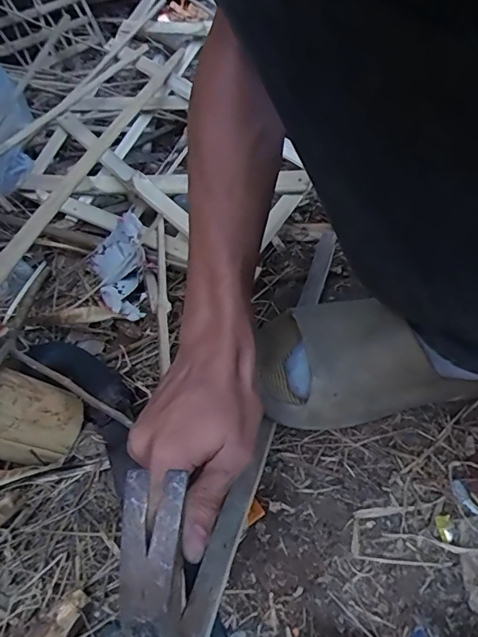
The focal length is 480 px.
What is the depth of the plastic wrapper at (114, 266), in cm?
61.3
